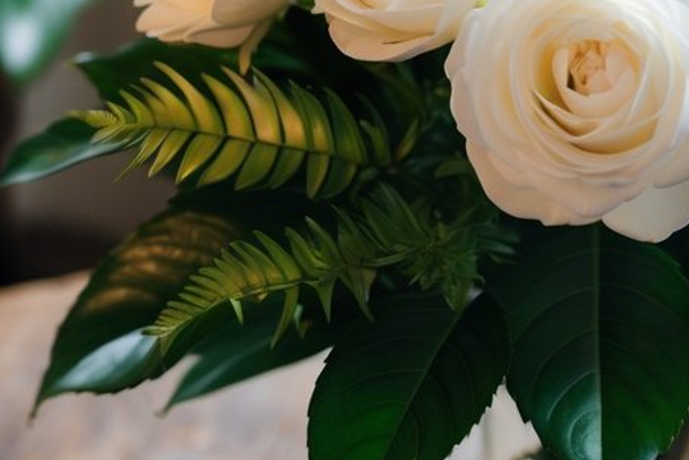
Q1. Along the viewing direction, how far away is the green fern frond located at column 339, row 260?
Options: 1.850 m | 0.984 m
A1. 0.984 m

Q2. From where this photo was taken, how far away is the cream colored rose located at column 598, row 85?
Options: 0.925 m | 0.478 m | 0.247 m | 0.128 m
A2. 0.925 m

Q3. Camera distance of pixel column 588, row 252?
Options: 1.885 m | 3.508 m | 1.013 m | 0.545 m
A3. 1.013 m

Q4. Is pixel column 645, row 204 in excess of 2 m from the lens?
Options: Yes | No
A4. No

